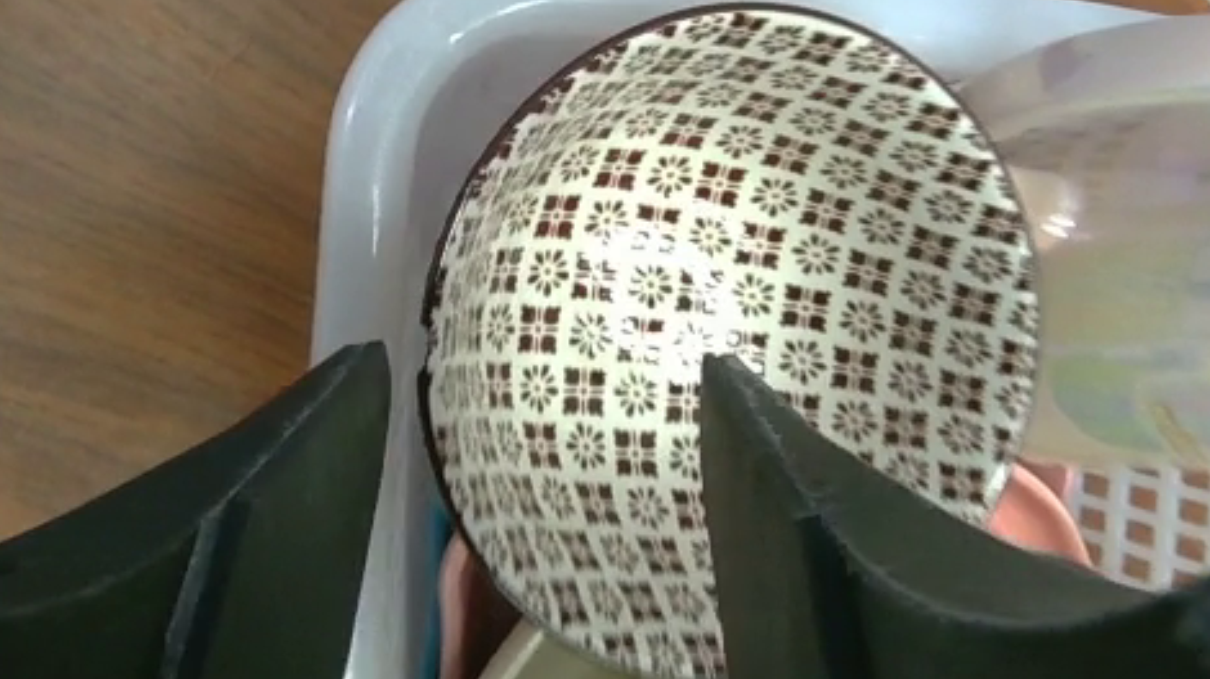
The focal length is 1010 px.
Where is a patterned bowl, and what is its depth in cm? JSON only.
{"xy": [747, 181], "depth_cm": 21.2}
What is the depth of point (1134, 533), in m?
0.29
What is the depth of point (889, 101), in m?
0.18
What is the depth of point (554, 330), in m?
0.20
